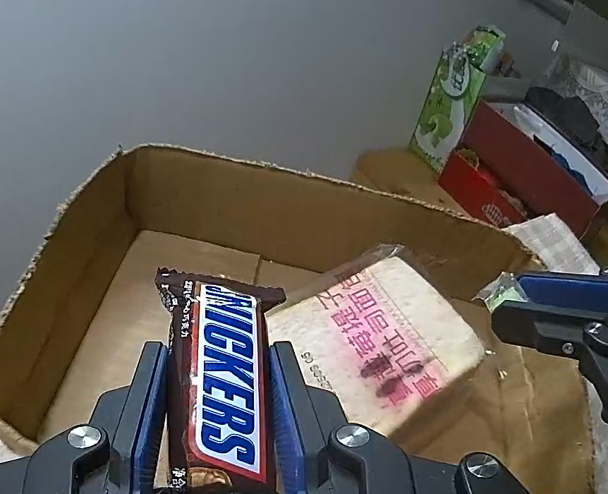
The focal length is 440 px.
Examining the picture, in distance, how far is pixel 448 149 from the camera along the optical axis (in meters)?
0.841

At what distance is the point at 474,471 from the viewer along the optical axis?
0.072m

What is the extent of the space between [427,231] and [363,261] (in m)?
0.051

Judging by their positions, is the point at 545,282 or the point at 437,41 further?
the point at 437,41

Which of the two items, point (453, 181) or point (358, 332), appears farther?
point (453, 181)

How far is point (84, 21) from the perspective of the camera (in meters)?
0.424

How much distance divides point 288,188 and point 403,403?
5.01 inches

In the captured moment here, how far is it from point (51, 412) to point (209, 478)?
12.4cm

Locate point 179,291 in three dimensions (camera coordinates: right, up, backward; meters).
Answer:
(-0.036, -0.013, -0.123)

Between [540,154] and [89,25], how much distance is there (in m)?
0.724

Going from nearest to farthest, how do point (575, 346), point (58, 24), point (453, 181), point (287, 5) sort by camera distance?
point (575, 346) < point (58, 24) < point (287, 5) < point (453, 181)

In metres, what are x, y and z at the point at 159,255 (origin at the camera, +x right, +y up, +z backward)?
(-0.084, -0.005, -0.245)

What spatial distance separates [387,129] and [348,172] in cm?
12.2

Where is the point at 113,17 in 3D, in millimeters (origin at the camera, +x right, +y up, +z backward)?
(-221, 285, -441)

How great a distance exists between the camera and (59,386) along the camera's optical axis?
6.85 inches

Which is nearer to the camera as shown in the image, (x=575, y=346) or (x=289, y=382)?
(x=289, y=382)

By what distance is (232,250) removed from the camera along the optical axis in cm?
25.9

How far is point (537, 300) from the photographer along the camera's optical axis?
0.586 feet

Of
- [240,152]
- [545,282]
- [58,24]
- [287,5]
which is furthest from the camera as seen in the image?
[240,152]

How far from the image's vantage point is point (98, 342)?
0.196 m

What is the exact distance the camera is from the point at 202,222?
0.825ft

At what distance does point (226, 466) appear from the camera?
0.292 feet

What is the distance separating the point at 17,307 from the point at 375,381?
5.91 inches
